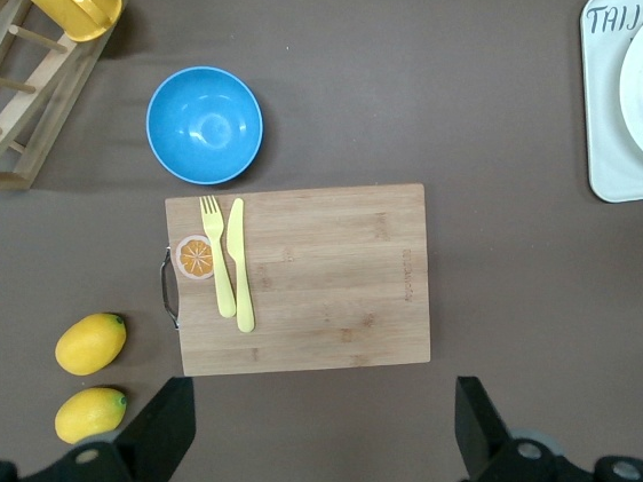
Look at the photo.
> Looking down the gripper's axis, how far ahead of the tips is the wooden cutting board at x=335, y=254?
about 16.0 inches
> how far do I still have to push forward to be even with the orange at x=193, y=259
about 15.8 inches
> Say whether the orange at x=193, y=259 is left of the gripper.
yes
